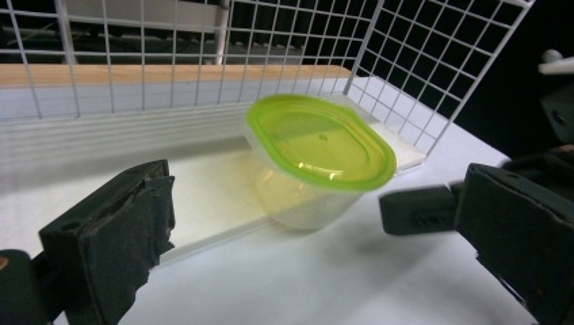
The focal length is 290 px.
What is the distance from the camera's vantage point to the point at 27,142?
8.20 inches

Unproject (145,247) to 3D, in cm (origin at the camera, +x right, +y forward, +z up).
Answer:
(-3.6, 7.5, -2.1)

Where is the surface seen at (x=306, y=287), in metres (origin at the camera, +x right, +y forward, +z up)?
(0.013, 0.197, -0.084)

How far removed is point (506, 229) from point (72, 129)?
10.96 inches

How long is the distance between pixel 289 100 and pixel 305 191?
7.7cm

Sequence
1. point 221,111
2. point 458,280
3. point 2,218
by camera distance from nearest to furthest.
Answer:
point 2,218
point 458,280
point 221,111

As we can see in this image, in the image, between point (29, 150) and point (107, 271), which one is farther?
point (29, 150)

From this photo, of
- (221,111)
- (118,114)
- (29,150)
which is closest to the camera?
(29,150)

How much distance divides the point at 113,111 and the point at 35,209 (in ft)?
0.38

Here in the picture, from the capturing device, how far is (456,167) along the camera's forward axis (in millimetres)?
387

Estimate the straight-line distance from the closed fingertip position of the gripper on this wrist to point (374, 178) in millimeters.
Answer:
86

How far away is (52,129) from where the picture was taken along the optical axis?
0.738ft

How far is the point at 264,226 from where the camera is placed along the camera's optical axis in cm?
22.6

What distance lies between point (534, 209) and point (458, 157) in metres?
0.39

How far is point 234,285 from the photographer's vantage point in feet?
0.61

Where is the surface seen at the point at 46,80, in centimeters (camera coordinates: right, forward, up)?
(-25.3, 30.7, 8.7)

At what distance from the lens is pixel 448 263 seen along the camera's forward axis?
24.9 centimetres

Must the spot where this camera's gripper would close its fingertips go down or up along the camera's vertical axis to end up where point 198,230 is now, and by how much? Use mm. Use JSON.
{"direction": "down", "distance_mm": 37}

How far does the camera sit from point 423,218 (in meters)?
0.16

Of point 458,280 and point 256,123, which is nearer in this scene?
point 256,123

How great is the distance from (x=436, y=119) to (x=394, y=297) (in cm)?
37.8

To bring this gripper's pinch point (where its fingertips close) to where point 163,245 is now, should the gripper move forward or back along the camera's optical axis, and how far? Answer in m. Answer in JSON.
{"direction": "back", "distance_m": 0.031}

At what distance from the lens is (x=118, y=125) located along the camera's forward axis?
0.25 m

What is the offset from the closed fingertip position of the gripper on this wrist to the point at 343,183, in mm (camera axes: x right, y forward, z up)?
(23, 59, -5)

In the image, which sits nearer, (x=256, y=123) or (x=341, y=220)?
(x=256, y=123)

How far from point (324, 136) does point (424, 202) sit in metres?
0.08

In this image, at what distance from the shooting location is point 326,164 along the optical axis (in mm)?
190
